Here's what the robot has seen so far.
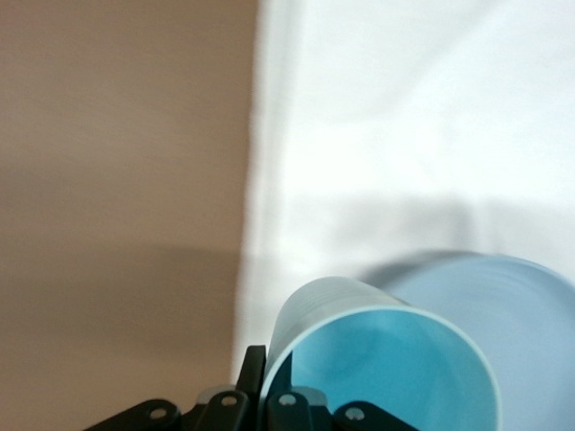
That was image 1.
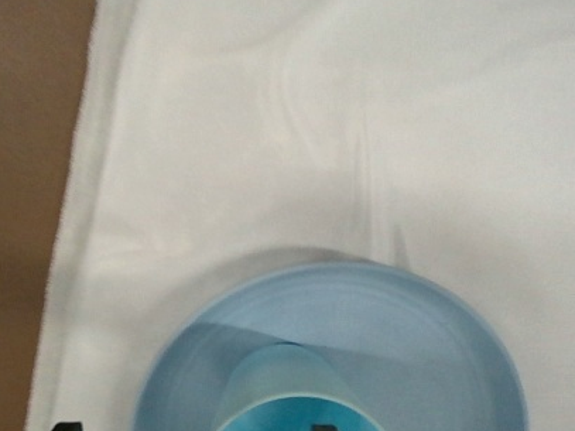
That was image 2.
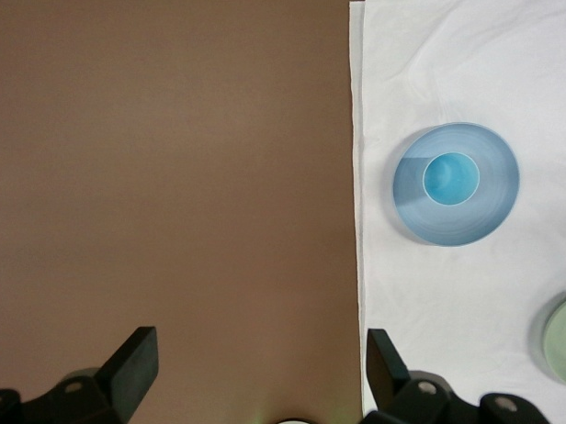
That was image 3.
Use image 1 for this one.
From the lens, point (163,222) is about 25.7cm away.
